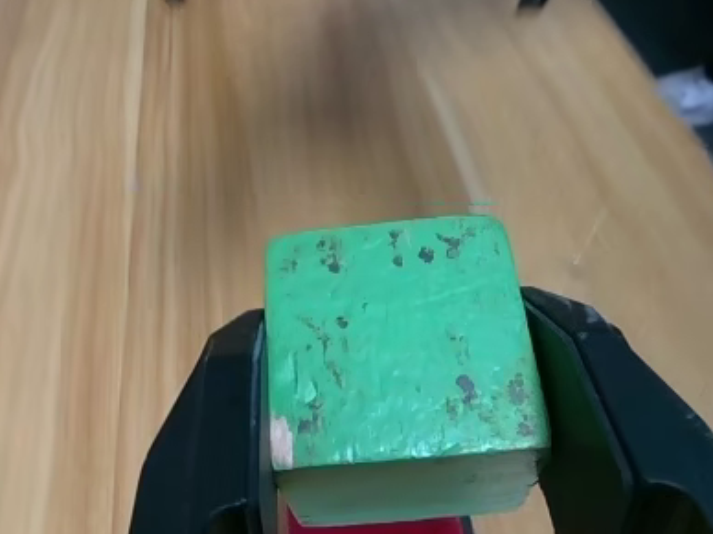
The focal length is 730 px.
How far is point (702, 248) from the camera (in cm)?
25.3
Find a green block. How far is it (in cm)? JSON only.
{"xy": [405, 408], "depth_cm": 10.8}
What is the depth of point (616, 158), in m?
0.286
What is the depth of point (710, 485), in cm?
8.1
